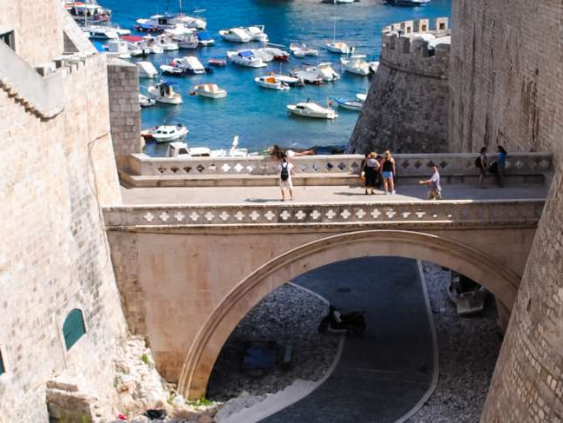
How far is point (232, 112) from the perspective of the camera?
212ft

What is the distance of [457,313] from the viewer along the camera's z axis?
27.4m

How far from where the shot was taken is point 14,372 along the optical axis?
18.6 m

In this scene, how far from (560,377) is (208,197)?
30.7ft

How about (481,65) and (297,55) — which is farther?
(297,55)

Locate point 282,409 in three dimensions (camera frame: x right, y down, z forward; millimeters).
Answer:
(15, 3514, 22785)

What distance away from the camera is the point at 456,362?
81.3ft

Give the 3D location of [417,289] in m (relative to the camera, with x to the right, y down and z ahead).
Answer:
(3.10, 1.78, 29.26)

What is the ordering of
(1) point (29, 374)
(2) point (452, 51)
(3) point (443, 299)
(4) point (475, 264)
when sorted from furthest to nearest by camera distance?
(2) point (452, 51) → (3) point (443, 299) → (4) point (475, 264) → (1) point (29, 374)

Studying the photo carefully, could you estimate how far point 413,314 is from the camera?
27.6 m

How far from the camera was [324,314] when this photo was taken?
27.6 m

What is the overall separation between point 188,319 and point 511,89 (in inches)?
341

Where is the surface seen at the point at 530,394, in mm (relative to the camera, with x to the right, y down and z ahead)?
(3136, 2306, 16215)

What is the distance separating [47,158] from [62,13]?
4.58 m

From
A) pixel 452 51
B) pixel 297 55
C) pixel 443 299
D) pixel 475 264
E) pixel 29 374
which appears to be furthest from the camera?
pixel 297 55

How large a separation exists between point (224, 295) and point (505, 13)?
9.36 m

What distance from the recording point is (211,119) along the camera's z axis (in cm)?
6326

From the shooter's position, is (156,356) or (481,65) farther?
(481,65)

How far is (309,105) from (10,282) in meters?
43.6

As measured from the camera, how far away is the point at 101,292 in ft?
71.0

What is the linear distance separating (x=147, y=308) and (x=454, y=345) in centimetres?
661

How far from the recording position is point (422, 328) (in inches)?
1054

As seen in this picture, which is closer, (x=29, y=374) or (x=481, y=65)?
(x=29, y=374)
